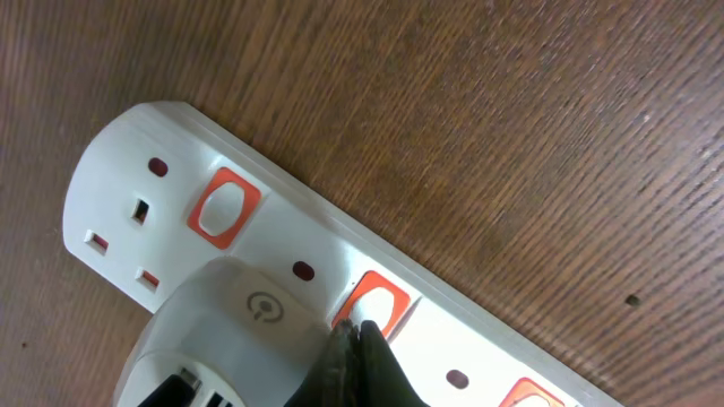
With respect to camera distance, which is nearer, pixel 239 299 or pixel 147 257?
pixel 239 299

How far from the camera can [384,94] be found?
117 millimetres

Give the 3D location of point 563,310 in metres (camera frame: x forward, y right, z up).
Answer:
(0.119, 0.067, -0.035)

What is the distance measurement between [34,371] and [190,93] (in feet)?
0.63

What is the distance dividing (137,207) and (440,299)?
0.10m

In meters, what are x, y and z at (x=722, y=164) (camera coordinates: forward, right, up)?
(0.098, 0.098, 0.010)

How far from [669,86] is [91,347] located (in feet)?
0.85

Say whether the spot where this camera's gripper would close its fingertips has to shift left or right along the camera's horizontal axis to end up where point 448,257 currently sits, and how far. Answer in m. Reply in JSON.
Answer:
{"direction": "right", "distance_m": 0.031}

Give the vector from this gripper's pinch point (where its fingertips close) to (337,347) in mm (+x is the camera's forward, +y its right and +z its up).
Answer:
(-20, -4, 5)

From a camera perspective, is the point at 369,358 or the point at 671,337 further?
the point at 671,337

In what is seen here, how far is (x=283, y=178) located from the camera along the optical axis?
4.74 inches

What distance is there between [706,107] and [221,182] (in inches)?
5.34

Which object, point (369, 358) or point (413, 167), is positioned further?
point (413, 167)

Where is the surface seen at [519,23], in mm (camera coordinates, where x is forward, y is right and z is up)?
(102, 45, 50)

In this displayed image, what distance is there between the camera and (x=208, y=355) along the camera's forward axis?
82 millimetres

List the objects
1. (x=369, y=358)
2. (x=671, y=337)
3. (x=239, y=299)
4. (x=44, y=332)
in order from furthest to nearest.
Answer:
(x=44, y=332), (x=671, y=337), (x=239, y=299), (x=369, y=358)

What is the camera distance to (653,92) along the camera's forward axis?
0.322 feet

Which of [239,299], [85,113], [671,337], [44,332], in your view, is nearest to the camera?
[239,299]

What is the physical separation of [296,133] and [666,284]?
0.12 meters

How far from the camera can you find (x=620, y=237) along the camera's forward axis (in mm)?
109

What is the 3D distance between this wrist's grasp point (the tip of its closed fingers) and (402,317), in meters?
0.02

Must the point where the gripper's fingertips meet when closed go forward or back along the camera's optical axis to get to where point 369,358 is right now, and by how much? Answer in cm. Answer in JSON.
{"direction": "back", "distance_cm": 2.5}

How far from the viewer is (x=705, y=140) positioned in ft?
0.32

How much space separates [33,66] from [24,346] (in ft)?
0.50

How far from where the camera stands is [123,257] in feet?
0.41

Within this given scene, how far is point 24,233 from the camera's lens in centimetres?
17.6

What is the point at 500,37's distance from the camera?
104mm
